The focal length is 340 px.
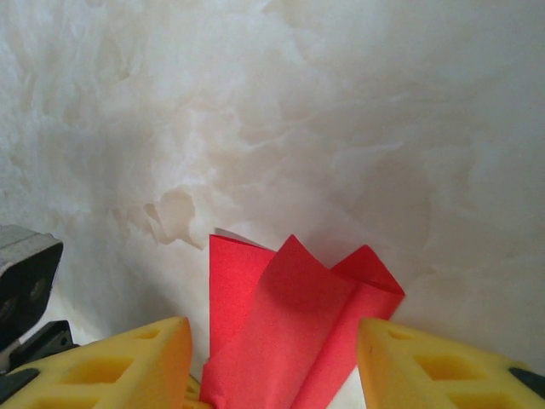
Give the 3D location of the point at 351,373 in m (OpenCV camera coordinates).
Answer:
(0.026, 0.055, 0.110)

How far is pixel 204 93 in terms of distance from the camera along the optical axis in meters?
0.134

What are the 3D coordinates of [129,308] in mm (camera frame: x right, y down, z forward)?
(-85, 59, 198)

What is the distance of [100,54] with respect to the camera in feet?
0.592

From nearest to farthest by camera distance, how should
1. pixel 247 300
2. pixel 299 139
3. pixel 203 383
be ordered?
pixel 299 139 → pixel 247 300 → pixel 203 383

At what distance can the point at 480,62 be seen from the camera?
77 mm

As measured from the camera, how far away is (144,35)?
15.4 cm

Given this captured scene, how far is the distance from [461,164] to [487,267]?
0.085ft

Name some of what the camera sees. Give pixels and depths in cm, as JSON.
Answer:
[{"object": "lifted red folds", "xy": [289, 324], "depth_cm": 11.4}]

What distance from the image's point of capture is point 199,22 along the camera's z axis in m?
0.131

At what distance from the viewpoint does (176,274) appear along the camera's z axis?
0.535 ft

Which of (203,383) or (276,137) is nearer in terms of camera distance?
(276,137)

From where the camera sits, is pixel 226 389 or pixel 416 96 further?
pixel 226 389

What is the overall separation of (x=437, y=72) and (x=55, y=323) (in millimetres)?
220

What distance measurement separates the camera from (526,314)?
0.078 meters

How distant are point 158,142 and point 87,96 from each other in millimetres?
75

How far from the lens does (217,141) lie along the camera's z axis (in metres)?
0.134
